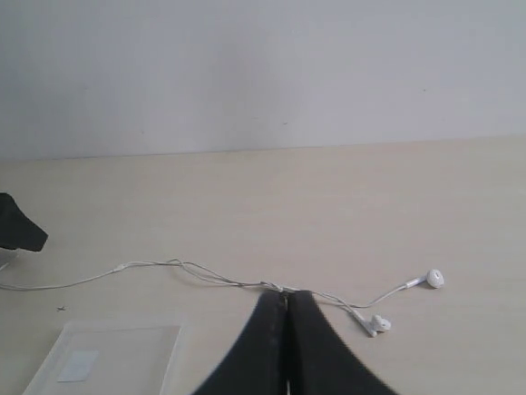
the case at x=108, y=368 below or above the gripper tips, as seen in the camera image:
below
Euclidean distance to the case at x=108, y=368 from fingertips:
0.31 metres
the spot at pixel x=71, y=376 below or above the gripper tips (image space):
below
